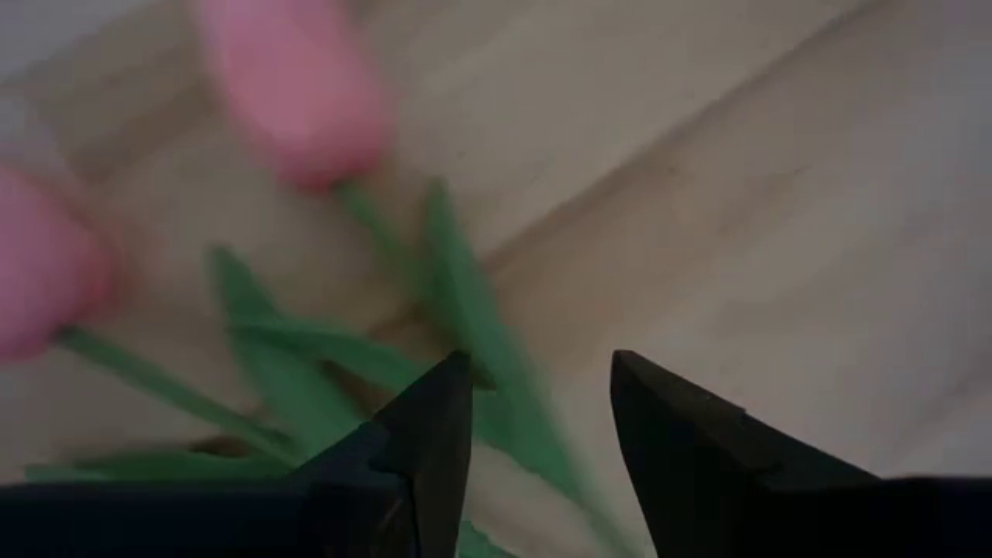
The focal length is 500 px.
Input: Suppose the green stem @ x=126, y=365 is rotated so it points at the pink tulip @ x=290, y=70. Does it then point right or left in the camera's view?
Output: right
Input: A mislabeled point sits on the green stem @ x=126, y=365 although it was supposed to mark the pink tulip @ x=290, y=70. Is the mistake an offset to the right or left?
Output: left
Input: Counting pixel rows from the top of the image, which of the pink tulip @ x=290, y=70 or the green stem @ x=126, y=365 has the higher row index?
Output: the green stem
